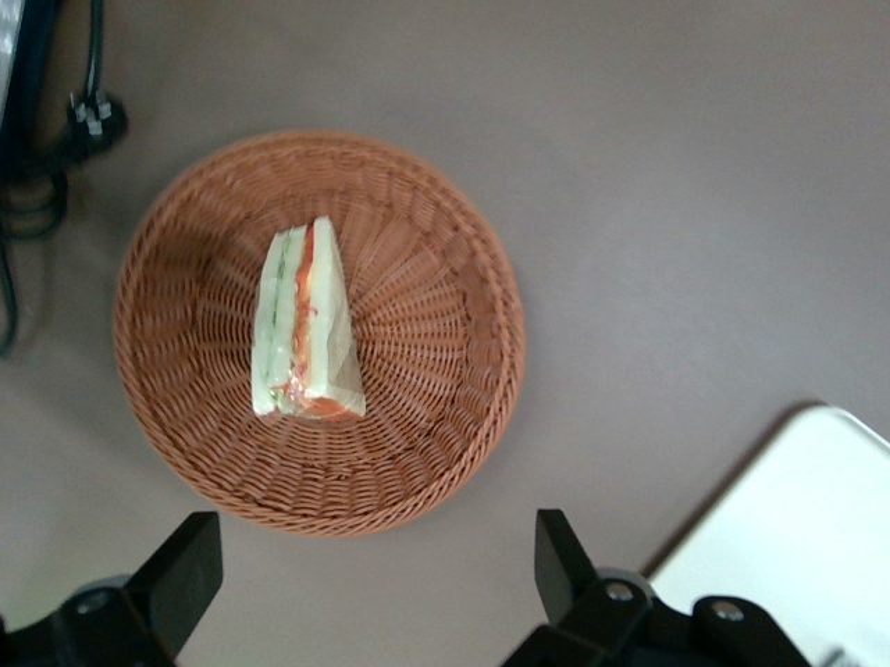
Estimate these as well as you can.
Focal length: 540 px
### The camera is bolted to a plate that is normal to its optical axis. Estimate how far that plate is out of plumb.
81 degrees

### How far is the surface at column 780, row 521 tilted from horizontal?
0 degrees

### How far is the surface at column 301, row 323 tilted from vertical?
49 degrees

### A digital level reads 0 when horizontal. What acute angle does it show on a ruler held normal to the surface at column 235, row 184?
37 degrees

